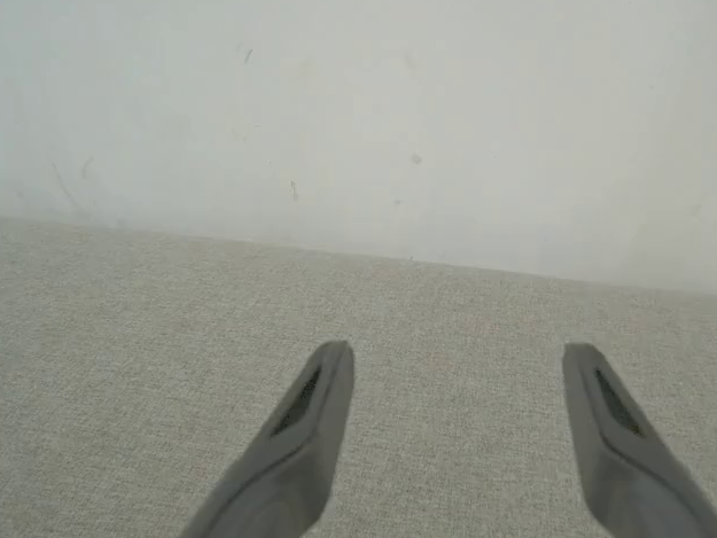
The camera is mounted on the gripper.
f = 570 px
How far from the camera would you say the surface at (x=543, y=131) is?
0.498 meters, roughly.
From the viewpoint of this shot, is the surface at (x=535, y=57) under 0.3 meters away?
No
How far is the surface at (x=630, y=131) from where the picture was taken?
0.476 meters from the camera.
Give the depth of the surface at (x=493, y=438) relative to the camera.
Depth: 0.284 meters.
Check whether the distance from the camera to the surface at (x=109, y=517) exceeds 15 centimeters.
Yes
